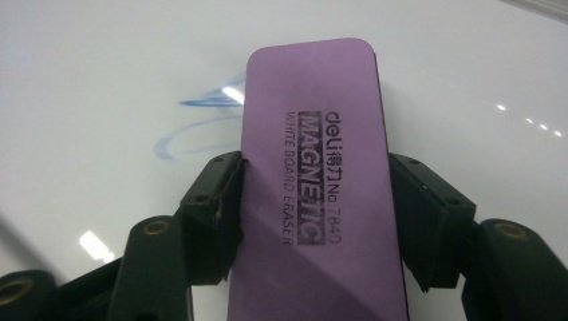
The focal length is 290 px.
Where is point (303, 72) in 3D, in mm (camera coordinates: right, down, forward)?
(7, -29, 96)

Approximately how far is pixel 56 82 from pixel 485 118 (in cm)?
22.0

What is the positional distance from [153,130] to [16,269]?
81 mm

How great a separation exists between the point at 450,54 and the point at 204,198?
0.470 ft

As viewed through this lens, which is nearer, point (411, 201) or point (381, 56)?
point (411, 201)

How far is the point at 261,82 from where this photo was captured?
0.098 m

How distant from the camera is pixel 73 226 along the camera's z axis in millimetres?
128

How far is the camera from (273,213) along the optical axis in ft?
0.272

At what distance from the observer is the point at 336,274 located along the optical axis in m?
0.075

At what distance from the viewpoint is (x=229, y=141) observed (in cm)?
13.7

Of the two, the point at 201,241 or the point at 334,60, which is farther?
the point at 334,60

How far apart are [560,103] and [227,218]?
6.20 inches

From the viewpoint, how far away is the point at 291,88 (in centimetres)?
9.5

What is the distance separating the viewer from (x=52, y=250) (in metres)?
0.125

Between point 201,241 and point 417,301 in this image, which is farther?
point 417,301

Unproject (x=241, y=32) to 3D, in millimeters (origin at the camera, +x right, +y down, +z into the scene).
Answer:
(-23, -71, 161)

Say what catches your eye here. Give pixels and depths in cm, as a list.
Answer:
- purple eraser [315,181]: 8.3 cm

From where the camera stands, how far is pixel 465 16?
153 millimetres
